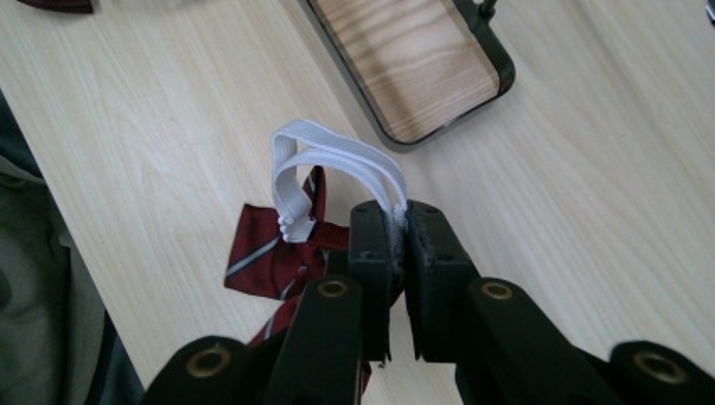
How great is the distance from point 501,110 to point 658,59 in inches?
4.95

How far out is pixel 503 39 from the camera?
27.5cm

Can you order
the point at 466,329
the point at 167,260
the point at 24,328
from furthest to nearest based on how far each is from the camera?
the point at 24,328
the point at 167,260
the point at 466,329

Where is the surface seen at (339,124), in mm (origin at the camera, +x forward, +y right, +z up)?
(270, -13, 57)

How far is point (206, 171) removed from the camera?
0.267 m

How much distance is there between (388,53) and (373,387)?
23.7 centimetres

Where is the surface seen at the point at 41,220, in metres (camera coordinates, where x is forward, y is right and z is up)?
(0.325, -0.282, -0.016)

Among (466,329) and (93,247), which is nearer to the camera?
(466,329)

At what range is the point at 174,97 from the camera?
27.2 cm

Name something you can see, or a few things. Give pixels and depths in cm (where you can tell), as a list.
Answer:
- red bow tie (272, 257)
- white strap (327, 152): 11.4 cm

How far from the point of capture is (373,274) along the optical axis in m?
0.075

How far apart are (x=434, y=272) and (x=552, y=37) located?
0.912 feet

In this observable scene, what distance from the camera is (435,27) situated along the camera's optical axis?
265 millimetres

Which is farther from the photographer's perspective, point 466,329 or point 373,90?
point 373,90

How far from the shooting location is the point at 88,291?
0.329 metres

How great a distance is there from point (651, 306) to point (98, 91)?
433 millimetres

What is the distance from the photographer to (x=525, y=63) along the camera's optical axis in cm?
27.4

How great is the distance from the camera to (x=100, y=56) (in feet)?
0.900
